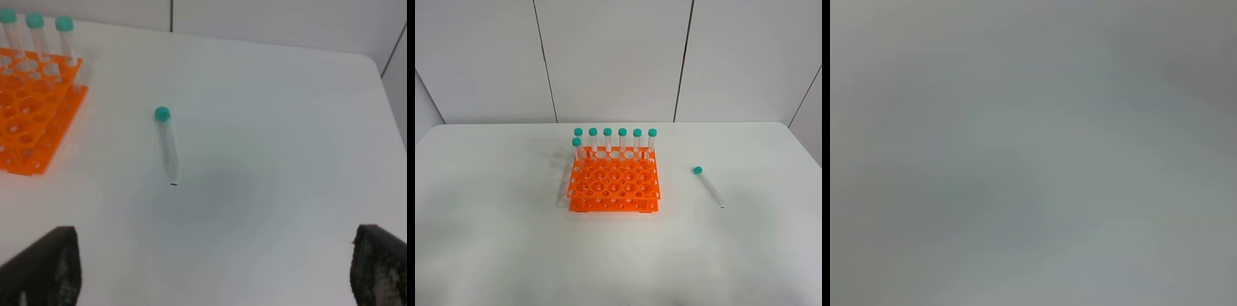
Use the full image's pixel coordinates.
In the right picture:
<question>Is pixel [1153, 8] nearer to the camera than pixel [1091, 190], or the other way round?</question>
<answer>Pixel [1091, 190], I think.</answer>
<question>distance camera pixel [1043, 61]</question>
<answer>It's about 19.3 inches away.</answer>
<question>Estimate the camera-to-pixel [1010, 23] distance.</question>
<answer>I'd say 20.2 inches.</answer>
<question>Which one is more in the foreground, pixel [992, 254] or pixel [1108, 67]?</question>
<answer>It looks like pixel [992, 254] is nearer.</answer>
